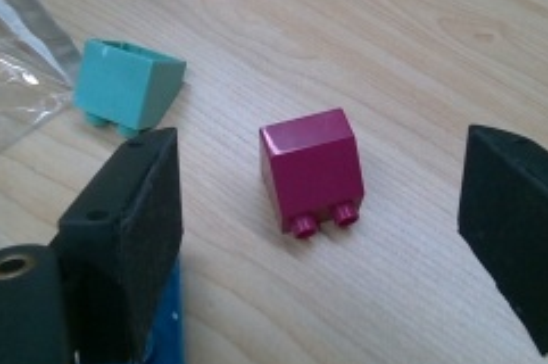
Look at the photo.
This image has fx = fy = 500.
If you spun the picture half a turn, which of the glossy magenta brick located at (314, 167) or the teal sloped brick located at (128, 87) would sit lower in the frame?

the teal sloped brick

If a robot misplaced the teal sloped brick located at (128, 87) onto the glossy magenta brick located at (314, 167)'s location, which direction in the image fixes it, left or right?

left

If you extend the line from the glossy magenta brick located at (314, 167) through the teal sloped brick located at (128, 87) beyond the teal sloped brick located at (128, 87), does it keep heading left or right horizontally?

left

